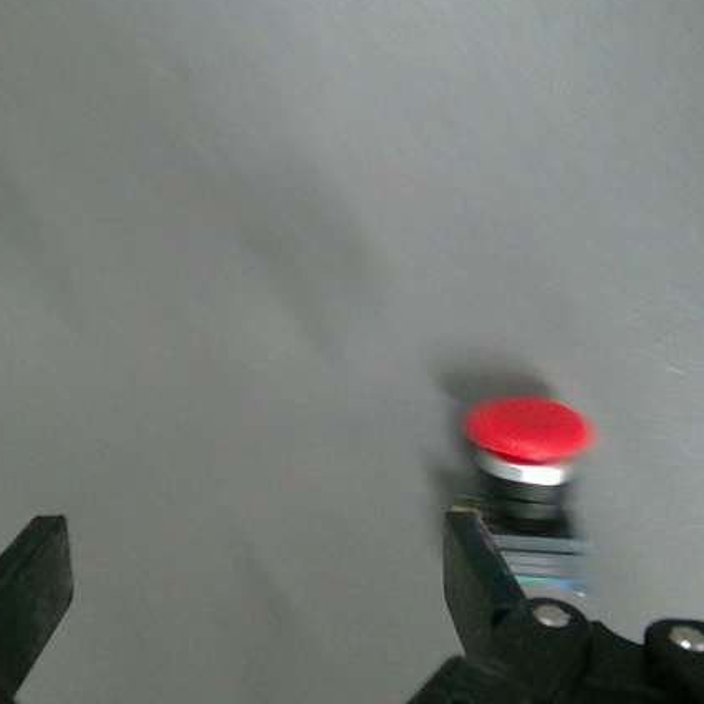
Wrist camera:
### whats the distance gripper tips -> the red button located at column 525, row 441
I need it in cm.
10

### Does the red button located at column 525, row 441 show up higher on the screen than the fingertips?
yes

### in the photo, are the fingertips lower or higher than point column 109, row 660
higher

